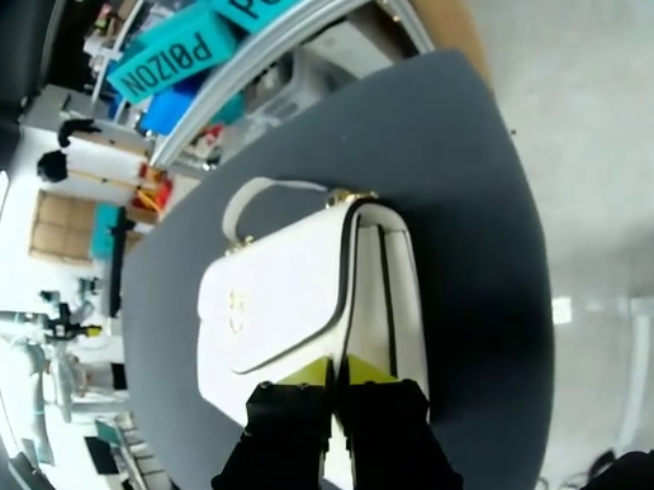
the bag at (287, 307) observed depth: 148 millimetres
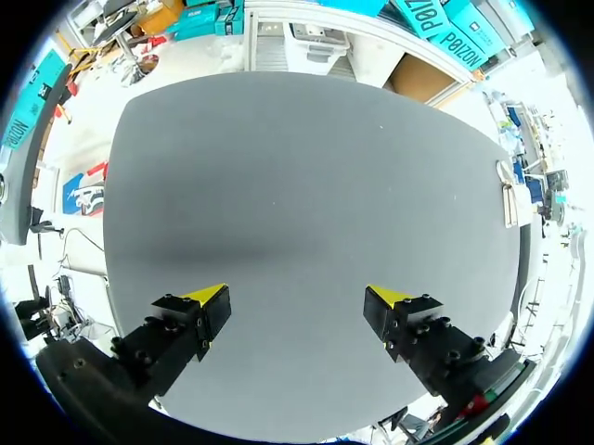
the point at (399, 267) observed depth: 253 millimetres
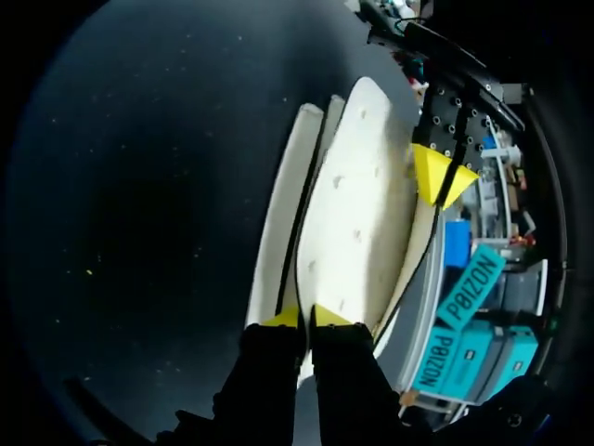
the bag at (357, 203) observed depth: 130 millimetres
